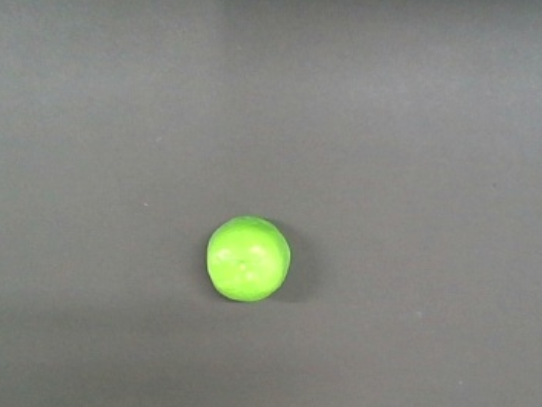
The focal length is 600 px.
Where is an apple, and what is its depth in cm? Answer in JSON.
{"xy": [249, 258], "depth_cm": 50.8}
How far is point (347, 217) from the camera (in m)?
0.575
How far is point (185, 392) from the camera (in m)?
0.610
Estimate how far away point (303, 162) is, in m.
0.565
